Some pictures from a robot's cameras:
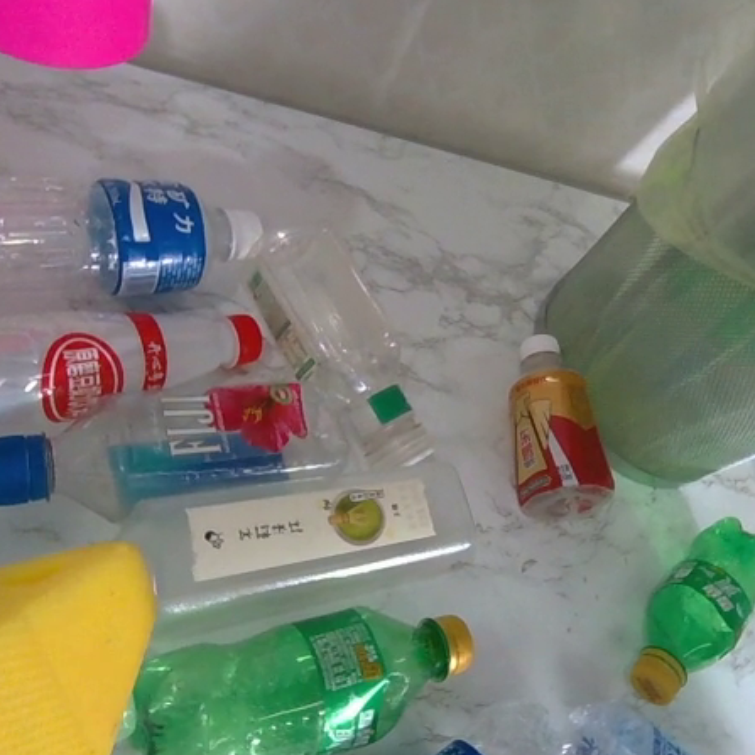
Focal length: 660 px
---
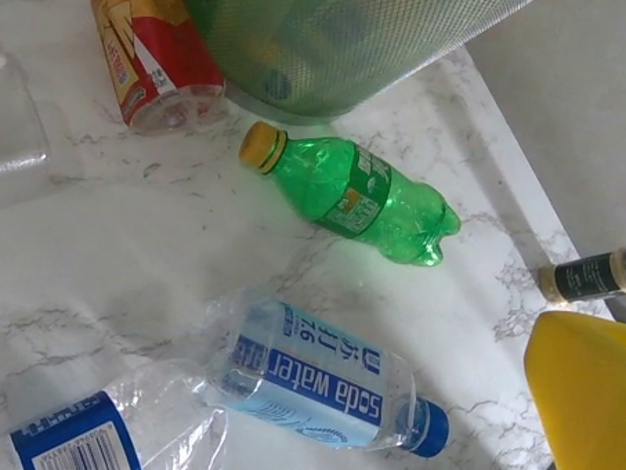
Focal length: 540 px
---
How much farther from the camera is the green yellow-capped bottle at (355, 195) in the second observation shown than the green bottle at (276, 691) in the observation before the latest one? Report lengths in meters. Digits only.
0.070
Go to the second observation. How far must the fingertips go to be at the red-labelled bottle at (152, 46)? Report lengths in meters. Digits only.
0.245
